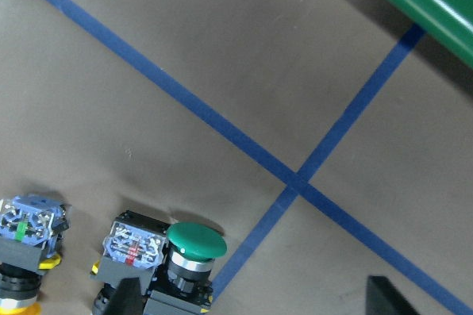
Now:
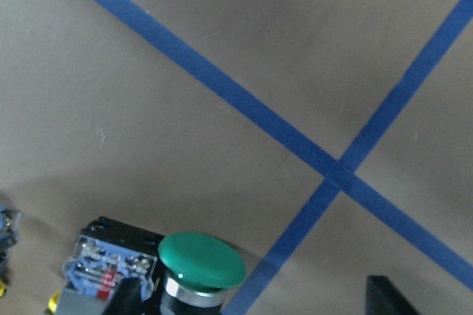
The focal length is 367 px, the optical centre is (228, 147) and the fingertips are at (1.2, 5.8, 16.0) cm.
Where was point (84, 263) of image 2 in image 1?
[117, 240]
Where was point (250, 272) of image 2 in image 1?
[233, 252]
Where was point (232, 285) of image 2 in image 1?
[217, 256]
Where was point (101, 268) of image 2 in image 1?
[129, 243]
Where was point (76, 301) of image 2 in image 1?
[111, 266]
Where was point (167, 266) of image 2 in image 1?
[172, 244]
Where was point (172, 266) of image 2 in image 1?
[176, 244]
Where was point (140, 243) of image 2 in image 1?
[155, 228]
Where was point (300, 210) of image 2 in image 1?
[269, 208]
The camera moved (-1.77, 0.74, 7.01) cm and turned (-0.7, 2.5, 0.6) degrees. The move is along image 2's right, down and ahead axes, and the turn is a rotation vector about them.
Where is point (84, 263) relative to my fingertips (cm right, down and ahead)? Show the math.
In image 1: (117, 240)
Lens distortion: small
Without the rotation = (117, 240) rotated by (0.7, -2.5, -0.6) degrees = (101, 238)
Shift in y = 238 - 263 = -25 px
Pixels from centre = 238 - 147 = 91 px
Depth = (focal length × move down - pixels from centre × move ahead) / shift = (367 × 0.74 - 91 × 7.01) / (-25) = (271.58 - 637.91) / (-25) = -366.33 / (-25) = 14.7 cm
Right of the camera = (x - centre x) × depth / focal length = (84 - 228) × 14.7 / 367 = -5.8 cm
Down from the camera = (y - centre y) × depth / focal length = (263 - 147) × 14.7 / 367 = 4.6 cm
From the fingertips = (right, down, depth) - fingertips = (-5.8, 4.6, 14.7) - (1.2, 5.8, 16.0) = (-7.0, -1.2, -1.3) cm
Between the fingers? no
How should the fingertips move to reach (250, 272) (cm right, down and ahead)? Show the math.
In image 1: (233, 252)
Lens distortion: small
Without the rotation = (233, 252) rotated by (0.7, -2.5, -0.6) degrees = (218, 247)
Shift in x = 218 - 250 = -32 px
Pixels from centre = 218 - 228 = -10 px
Depth = (focal length × move right - pixels from centre × move ahead) / shift = (367 × (-1.77) - (-10) × 7.01) / (-32) = (-649.59 - (-70.1)) / (-32) = -579.49 / (-32) = 18.1 cm
Right of the camera = (x - centre x) × depth / focal length = (250 - 228) × 18.1 / 367 = 1.1 cm
Down from the camera = (y - centre y) × depth / focal length = (272 - 147) × 18.1 / 367 = 6.2 cm
From the fingertips = (right, down, depth) - fingertips = (1.1, 6.2, 18.1) - (1.2, 5.8, 16.0) = (-0.1, 0.4, 2.1) cm
Between the fingers? no
